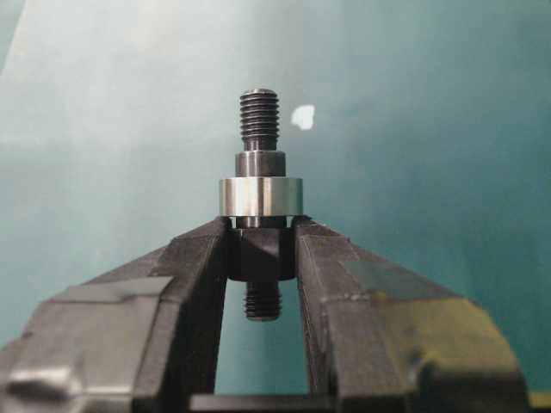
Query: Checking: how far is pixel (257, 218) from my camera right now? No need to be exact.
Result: 15 cm
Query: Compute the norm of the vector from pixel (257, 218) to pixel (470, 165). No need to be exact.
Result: 17 cm
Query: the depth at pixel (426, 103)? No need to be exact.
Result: 30 cm
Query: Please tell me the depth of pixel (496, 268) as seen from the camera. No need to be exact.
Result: 25 cm
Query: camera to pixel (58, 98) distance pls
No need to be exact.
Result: 32 cm
